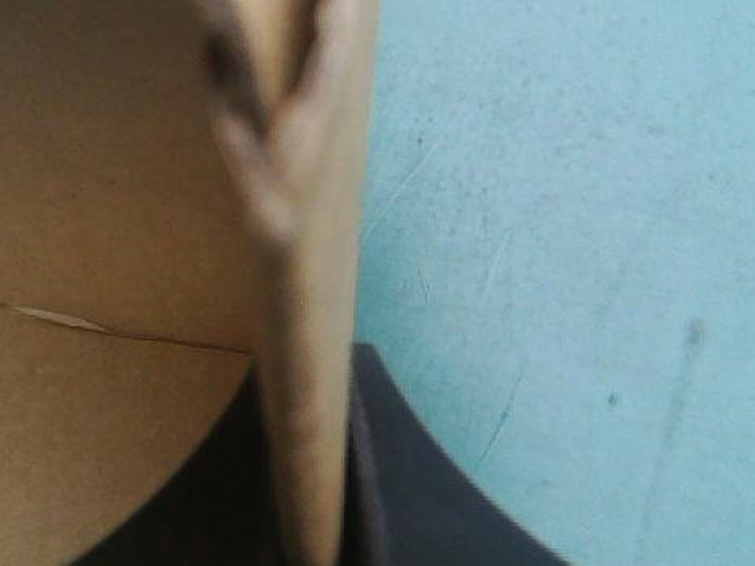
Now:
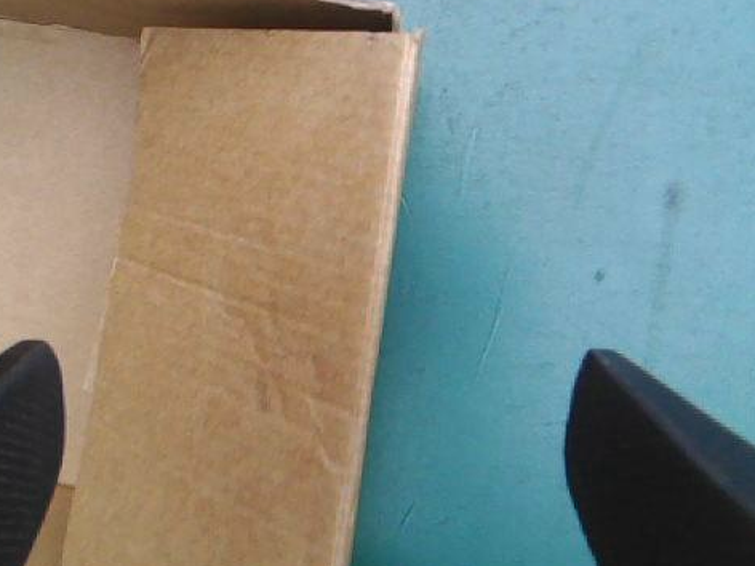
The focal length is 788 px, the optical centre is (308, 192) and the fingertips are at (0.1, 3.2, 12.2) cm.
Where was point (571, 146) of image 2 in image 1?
[600, 266]
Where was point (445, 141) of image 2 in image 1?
[477, 238]
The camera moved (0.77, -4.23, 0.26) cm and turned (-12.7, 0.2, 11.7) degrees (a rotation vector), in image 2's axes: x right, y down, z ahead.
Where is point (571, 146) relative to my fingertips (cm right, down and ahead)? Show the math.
In image 1: (600, 266)
Lens distortion: small
Corrected for the turn = (600, 266) rotated by (12.7, -0.2, -11.7) degrees = (591, 30)
Disparity in y = 30 − 146 = -116 px
Pixels from centre = 30 − 192 = -162 px
Depth = (focal length × move down − pixels from centre × move ahead) / disparity = (788 × (-4.23) − (-162) × 0.26) / (-116) = (-3333.24 − (-42.12)) / (-116) = -3291.12 / (-116) = 28.4 cm
Right of the camera = (x − centre x) × depth / focal length = (571 − 308) × 28.4 / 788 = 9.5 cm
Down from the camera = (y − centre y) × depth / focal length = (146 − 192) × 28.4 / 788 = -1.7 cm
From the fingertips = (right, down, depth) − fingertips = (9.5, -1.7, 28.4) − (0.1, 3.2, 12.2) = (9.4, -4.9, 16.2) cm
Between the fingers? no
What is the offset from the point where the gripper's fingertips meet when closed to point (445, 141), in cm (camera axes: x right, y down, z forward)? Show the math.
In image 1: (477, 238)
Lens distortion: small
Corrected for the turn = (477, 238) rotated by (12.7, -0.2, -11.7) degrees = (465, 28)
Disparity in y = 28 − 141 = -113 px
Pixels from centre = 28 − 192 = -164 px
Depth = (focal length × move down − pixels from centre × move ahead) / disparity = (788 × (-4.23) − (-164) × 0.26) / (-113) = (-3333.24 − (-42.64)) / (-113) = -3290.6 / (-113) = 29.1 cm
Right of the camera = (x − centre x) × depth / focal length = (445 − 308) × 29.1 / 788 = 5.1 cm
Down from the camera = (y − centre y) × depth / focal length = (141 − 192) × 29.1 / 788 = -1.9 cm
From the fingertips = (right, down, depth) − fingertips = (5.1, -1.9, 29.1) − (0.1, 3.2, 12.2) = (5.0, -5.1, 16.9) cm
Between the fingers? no
